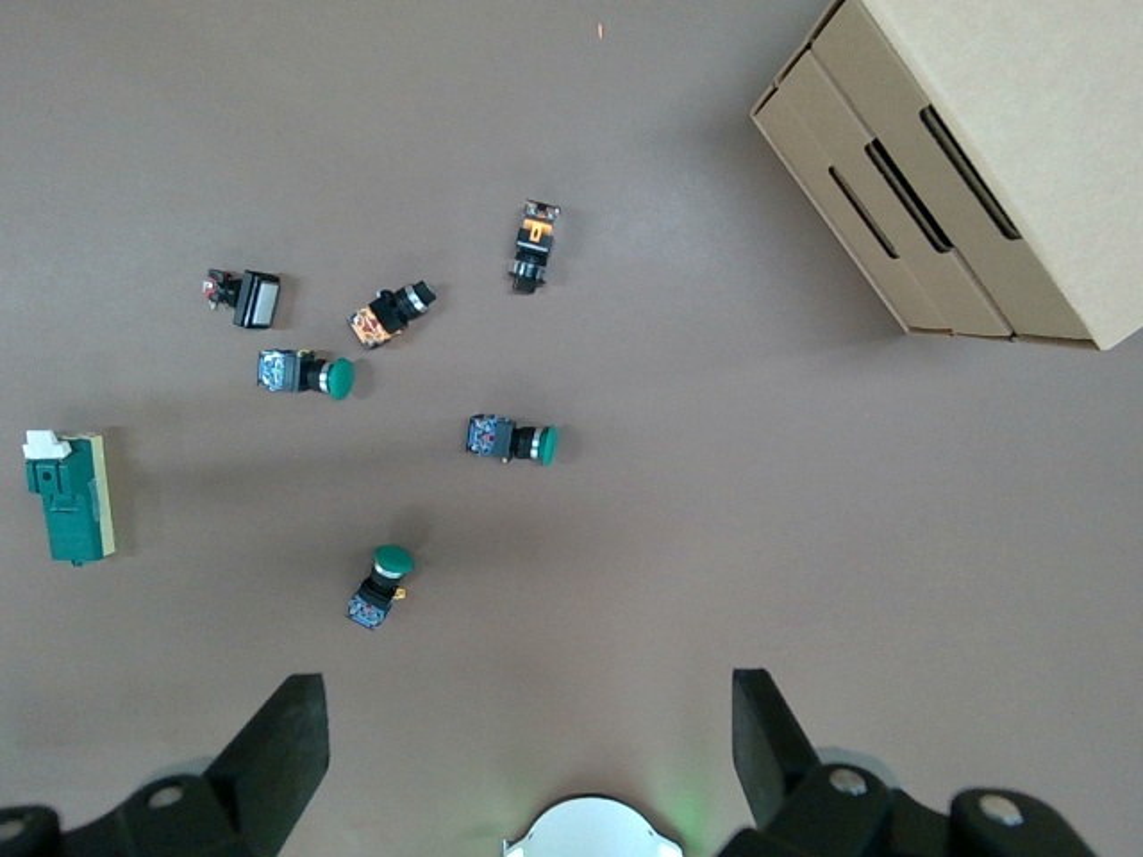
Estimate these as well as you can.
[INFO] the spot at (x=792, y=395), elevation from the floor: 0.0 cm
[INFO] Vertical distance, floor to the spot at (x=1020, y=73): 25.1 cm
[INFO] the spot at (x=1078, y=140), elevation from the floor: 25.0 cm
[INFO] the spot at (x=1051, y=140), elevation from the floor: 25.1 cm
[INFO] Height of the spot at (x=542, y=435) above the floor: 2.3 cm
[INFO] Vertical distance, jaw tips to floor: 49.0 cm
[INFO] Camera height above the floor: 64.0 cm
